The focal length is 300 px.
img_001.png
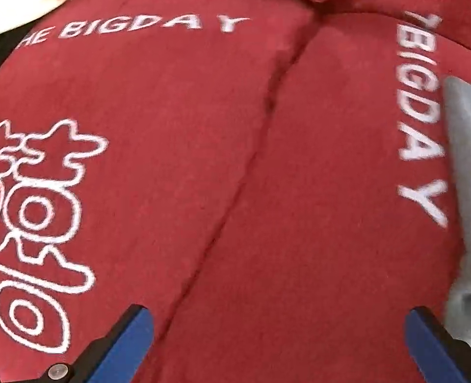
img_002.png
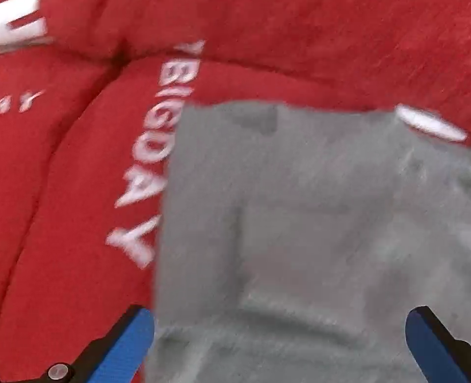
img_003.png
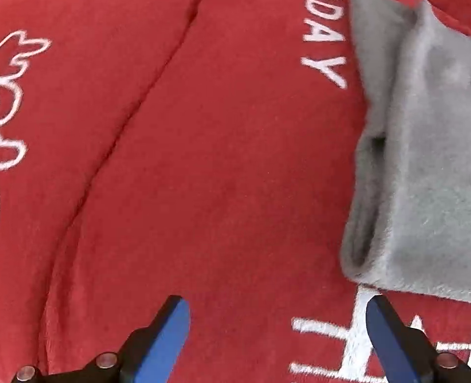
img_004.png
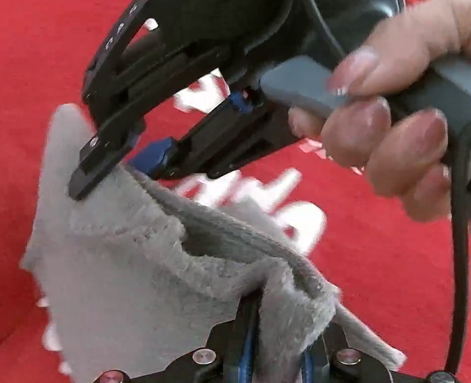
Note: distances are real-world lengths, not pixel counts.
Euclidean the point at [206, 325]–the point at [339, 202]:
10 inches
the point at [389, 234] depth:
11 inches
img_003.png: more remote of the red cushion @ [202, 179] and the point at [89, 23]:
The point at [89, 23]
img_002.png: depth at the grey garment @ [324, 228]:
8 inches
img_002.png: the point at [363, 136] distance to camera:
9 inches
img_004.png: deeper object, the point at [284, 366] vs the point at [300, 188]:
The point at [300, 188]
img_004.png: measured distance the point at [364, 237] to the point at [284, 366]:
10 inches
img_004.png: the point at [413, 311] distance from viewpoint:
9 inches
